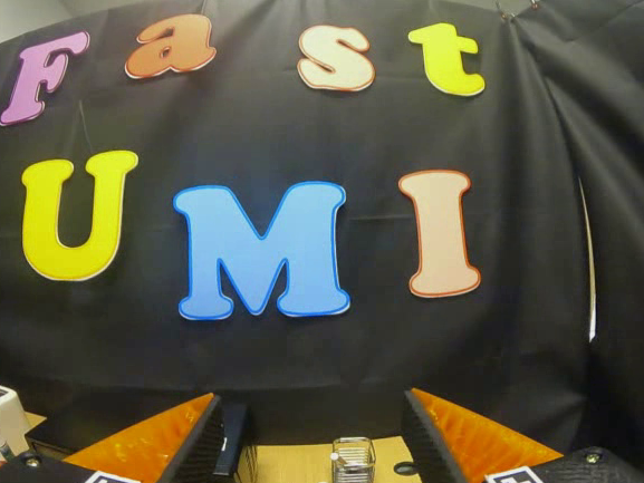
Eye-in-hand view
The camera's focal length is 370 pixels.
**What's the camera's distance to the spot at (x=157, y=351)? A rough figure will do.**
About 656 millimeters

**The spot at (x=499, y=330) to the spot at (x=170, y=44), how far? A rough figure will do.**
About 1130 millimeters

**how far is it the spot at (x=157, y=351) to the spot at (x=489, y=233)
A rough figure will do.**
About 784 millimeters

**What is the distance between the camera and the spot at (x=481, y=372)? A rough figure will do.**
About 739 millimeters

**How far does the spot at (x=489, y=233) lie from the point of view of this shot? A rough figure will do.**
About 754 millimeters

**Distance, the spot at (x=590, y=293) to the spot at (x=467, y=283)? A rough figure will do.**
About 375 millimeters

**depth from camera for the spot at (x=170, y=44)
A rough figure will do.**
About 709 millimeters

